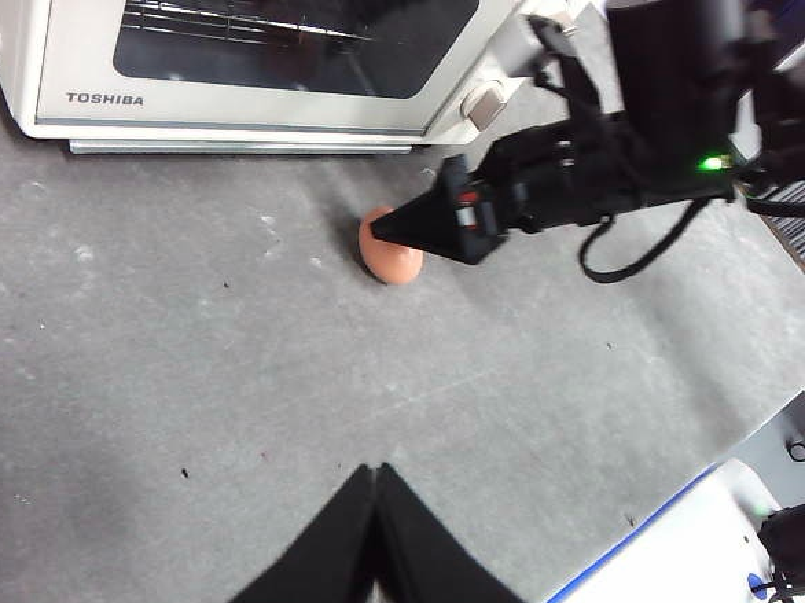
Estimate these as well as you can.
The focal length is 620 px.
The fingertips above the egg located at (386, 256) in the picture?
No.

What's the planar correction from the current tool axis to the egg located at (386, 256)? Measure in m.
Aligning the claw with the egg located at (386, 256) in the gripper frame takes 0.007 m right and 0.033 m down.

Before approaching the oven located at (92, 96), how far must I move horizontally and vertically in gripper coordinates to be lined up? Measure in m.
The sideways and vertical offset from the gripper's axis to the oven located at (92, 96) is 0.153 m left and 0.071 m up.

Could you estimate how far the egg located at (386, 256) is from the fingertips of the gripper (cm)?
32.4 cm away.

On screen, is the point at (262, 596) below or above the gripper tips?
In the camera image, the point at (262, 596) is below the gripper tips.

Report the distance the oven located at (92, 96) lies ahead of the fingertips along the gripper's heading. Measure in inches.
10.0 in from the fingertips.

